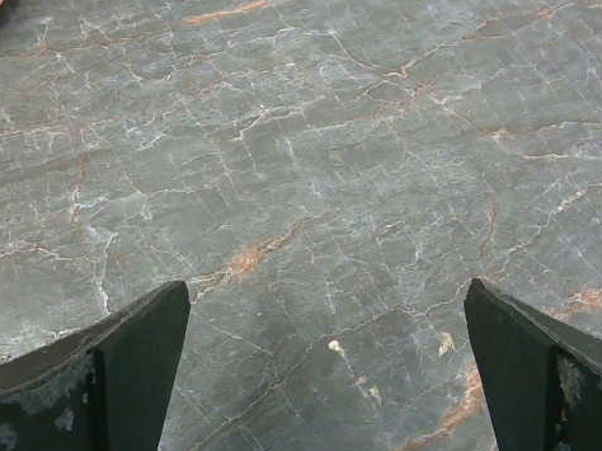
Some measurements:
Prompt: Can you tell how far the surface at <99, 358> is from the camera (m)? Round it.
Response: About 0.10 m from the camera.

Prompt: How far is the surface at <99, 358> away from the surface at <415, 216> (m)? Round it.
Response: I get 0.18 m.

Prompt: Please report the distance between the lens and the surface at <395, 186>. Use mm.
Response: Depth: 252 mm.

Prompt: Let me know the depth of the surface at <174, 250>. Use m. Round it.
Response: It's 0.23 m away.

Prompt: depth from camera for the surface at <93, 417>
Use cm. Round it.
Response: Depth: 9 cm.

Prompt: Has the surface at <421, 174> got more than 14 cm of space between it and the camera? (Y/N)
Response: Y

